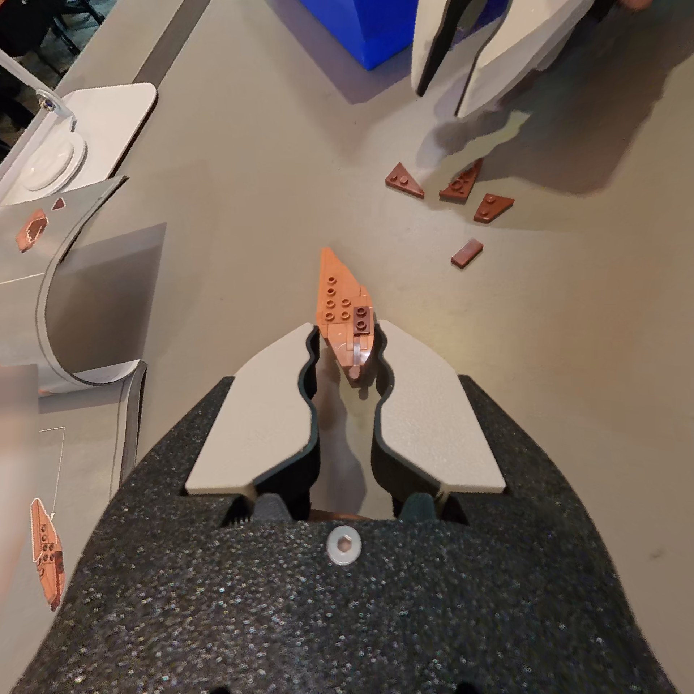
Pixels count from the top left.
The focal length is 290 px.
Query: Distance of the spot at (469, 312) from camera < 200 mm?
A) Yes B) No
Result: A
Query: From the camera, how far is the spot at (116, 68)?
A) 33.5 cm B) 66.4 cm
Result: A
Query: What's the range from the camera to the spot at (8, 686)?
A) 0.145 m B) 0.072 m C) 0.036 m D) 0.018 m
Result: A
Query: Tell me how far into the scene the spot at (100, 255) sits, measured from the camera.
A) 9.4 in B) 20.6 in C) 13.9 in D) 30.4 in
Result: A
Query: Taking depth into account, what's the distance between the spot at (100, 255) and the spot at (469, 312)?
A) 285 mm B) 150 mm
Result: A
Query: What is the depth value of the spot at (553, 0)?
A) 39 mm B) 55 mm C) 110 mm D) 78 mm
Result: C
